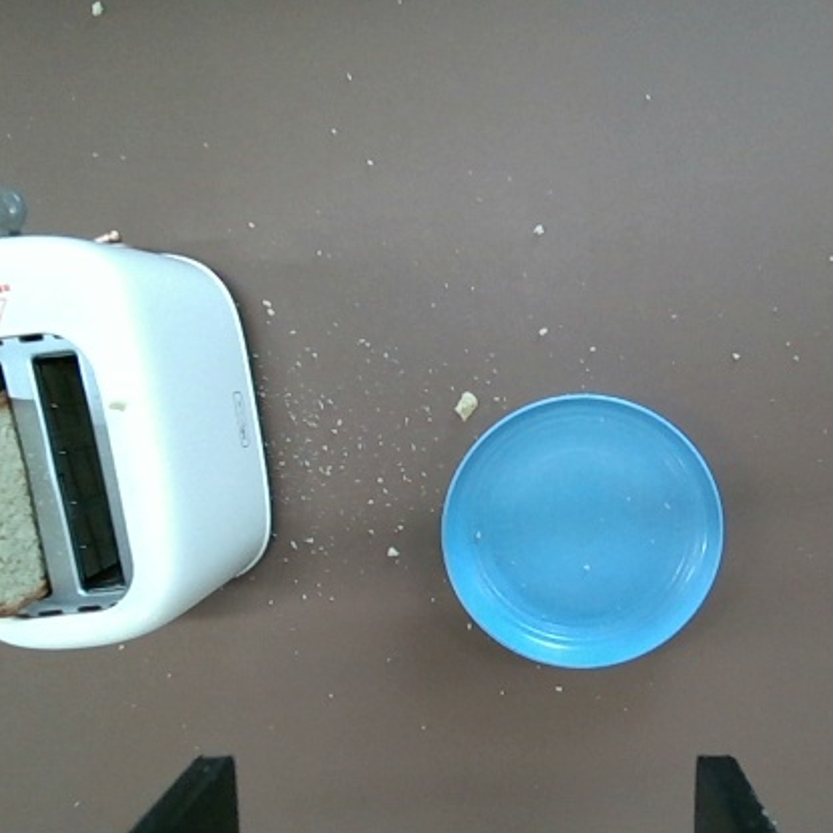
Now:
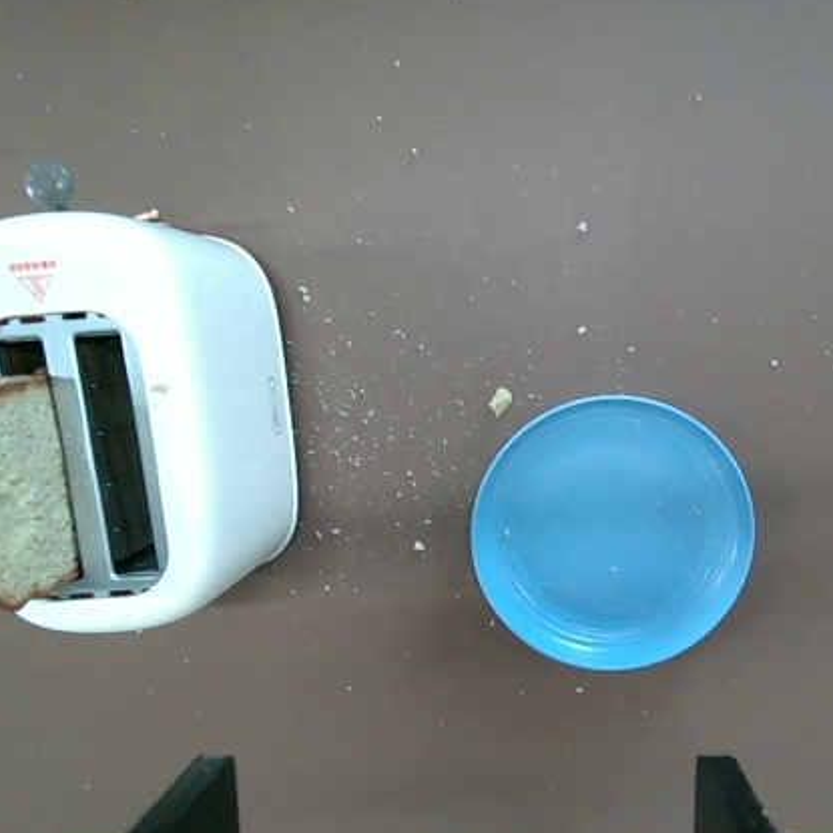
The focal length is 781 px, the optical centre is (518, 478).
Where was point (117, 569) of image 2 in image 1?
[85, 585]
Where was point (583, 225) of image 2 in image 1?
[539, 228]
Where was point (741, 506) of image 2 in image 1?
[709, 500]
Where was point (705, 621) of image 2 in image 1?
[679, 615]
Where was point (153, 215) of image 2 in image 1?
[113, 237]
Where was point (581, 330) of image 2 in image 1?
[542, 331]
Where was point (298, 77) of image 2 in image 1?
[252, 94]
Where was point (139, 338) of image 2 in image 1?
[95, 357]
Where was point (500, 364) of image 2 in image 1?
[464, 369]
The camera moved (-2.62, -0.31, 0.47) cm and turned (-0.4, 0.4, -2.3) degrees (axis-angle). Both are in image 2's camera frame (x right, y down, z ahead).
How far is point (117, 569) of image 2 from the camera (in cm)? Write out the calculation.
Match in image 1: (85, 585)
Lens distortion: small
With the camera's turn undone = (85, 585) rotated by (0.4, -0.4, 2.3) degrees = (74, 562)
Shift in x = 74 - 117 = -43 px
Pixels from centre = 74 - 518 = -444 px
Depth = (focal length * move right - pixels from centre * move ahead) / shift = (781 * (-2.62) - (-444) * 0.47) / (-43) = (-2046.22 - (-208.68)) / (-43) = -1837.54 / (-43) = 42.7 cm
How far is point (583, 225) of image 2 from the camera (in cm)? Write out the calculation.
Match in image 1: (539, 228)
Lens distortion: small
With the camera's turn undone = (539, 228) rotated by (0.4, -0.4, 2.3) degrees = (544, 223)
Shift in x = 544 - 583 = -39 px
Pixels from centre = 544 - 518 = 26 px
Depth = (focal length * move right - pixels from centre * move ahead) / shift = (781 * (-2.62) - 26 * 0.47) / (-39) = (-2046.22 - 12.22) / (-39) = -2058.44 / (-39) = 52.8 cm
